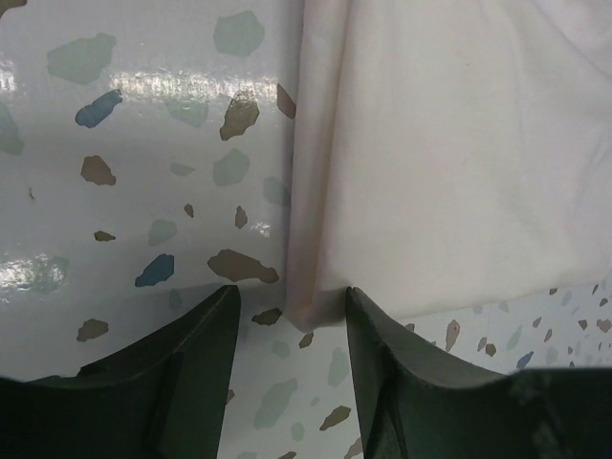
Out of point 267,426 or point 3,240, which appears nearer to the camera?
point 3,240

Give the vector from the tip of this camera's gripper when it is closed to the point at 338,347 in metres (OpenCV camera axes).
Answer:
(0.022, 0.033, 0.038)

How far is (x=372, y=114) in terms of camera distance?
0.440 feet

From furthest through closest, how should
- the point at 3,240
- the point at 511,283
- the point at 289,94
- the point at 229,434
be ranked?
the point at 511,283, the point at 229,434, the point at 289,94, the point at 3,240

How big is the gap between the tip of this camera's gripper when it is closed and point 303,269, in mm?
12

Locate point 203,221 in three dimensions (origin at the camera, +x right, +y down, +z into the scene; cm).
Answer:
(-4.1, -0.4, 14.1)

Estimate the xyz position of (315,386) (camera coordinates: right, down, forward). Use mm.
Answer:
(1, 77, 184)

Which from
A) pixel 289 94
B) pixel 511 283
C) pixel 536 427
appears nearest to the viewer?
pixel 536 427

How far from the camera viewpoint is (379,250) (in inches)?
6.09

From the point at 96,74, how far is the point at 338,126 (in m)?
0.080

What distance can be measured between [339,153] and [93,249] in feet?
0.300

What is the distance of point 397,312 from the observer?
170 mm

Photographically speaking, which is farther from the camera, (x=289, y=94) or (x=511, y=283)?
(x=511, y=283)

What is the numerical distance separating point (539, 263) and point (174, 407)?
20.8 cm

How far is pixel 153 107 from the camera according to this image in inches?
4.89

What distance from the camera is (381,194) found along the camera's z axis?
147mm

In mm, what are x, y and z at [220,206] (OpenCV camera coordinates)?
(-35, -10, 142)

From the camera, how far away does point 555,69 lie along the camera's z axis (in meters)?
0.173

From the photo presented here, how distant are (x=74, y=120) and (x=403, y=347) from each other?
11.7cm

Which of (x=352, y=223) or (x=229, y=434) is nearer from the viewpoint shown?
(x=352, y=223)

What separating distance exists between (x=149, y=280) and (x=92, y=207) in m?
0.032

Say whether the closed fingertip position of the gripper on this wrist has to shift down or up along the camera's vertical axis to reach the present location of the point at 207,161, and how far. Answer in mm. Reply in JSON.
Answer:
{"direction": "up", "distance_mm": 51}

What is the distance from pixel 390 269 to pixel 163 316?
9.4cm

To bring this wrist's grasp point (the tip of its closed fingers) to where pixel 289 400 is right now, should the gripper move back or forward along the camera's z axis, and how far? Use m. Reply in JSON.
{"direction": "forward", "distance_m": 0.030}

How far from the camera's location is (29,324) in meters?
0.121

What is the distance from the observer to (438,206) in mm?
166

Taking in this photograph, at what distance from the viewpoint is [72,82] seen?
112 millimetres
